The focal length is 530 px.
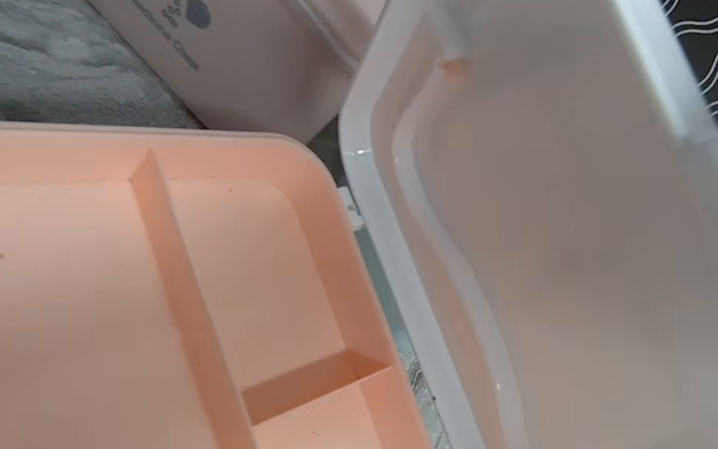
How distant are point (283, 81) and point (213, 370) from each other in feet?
0.616

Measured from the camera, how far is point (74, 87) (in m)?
0.343

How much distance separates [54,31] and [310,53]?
0.158m

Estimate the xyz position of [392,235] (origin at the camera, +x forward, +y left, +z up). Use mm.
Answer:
(248, -17, -6)

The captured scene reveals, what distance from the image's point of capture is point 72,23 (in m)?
0.362

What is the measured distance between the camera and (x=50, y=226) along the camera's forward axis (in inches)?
7.91

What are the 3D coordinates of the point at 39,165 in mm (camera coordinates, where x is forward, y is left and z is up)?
(199, 109, 17)

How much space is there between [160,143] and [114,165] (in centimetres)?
1.8

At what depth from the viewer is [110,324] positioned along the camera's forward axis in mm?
197

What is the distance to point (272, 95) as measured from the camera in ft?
1.134

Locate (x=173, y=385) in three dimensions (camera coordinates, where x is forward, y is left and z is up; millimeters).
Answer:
(199, 68, -57)

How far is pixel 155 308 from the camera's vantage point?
20.7 centimetres

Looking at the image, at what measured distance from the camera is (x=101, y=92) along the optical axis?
13.87 inches

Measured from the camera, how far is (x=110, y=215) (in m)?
0.215

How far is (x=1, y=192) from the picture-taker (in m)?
0.195
